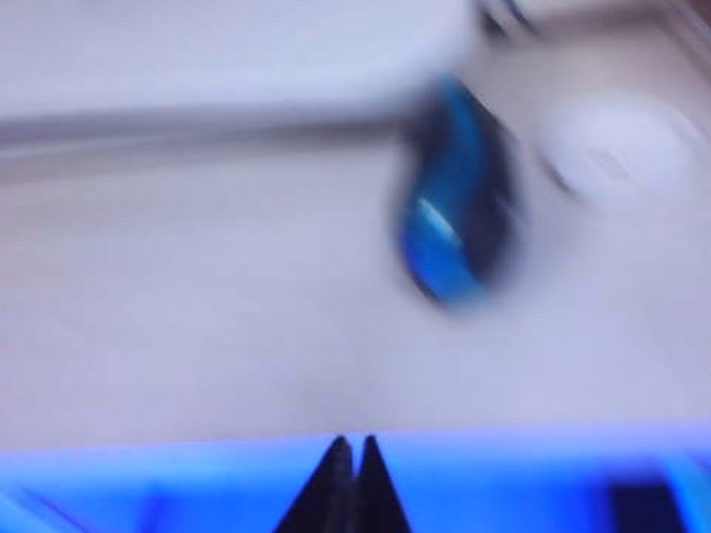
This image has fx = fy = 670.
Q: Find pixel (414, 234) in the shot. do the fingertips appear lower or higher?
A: lower
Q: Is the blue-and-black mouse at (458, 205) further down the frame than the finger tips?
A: no
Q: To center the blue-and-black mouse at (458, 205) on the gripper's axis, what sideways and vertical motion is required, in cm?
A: 1.9 centimetres right / 5.2 centimetres down
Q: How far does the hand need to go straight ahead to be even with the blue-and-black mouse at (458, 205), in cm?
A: 13.9 centimetres
